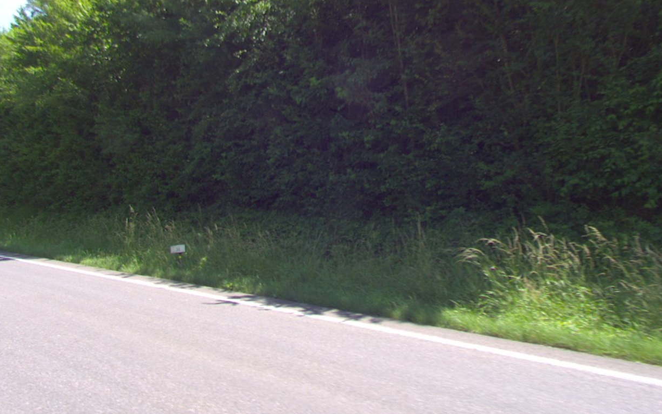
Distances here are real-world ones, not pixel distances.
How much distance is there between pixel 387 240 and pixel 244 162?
4909 millimetres

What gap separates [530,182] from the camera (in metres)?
11.0

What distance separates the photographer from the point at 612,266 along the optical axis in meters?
8.63

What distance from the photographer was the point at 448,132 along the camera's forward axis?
11730 mm

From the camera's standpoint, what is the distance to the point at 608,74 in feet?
32.5

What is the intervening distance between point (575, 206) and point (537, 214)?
5.04ft

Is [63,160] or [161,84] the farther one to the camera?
[63,160]

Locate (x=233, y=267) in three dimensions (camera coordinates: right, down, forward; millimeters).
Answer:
(-1876, 1124, 10405)

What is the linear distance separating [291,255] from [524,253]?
4.65 m

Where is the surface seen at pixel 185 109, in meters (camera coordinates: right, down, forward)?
(-4.79, -3.13, 17.61)

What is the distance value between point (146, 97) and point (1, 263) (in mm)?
6779

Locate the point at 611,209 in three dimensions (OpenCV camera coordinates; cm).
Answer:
(532, 3, 1049)

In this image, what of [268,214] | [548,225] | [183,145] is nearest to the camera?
[548,225]

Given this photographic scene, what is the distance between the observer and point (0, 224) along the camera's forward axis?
24.8 metres

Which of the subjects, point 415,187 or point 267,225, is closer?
point 415,187

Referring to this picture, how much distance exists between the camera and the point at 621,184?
9.28 metres

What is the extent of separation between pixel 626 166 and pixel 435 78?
13.4 ft

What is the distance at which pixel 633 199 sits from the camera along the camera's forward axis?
935 centimetres

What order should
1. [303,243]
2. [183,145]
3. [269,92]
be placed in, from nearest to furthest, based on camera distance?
[303,243], [269,92], [183,145]

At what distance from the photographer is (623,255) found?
863 cm

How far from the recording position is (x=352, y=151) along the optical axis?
39.6ft

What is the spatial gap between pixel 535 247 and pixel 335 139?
5.82 metres

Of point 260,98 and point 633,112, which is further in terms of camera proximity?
point 260,98
